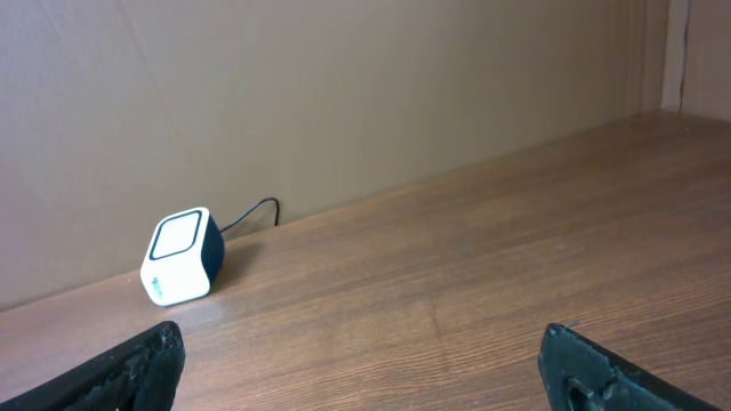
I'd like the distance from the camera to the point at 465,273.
39.1 cm
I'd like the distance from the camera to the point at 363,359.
33.1 cm
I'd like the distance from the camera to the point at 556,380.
8.7 cm
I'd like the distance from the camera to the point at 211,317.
45.4 cm
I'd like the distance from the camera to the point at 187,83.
54.6 cm
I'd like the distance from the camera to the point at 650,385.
6.3 cm
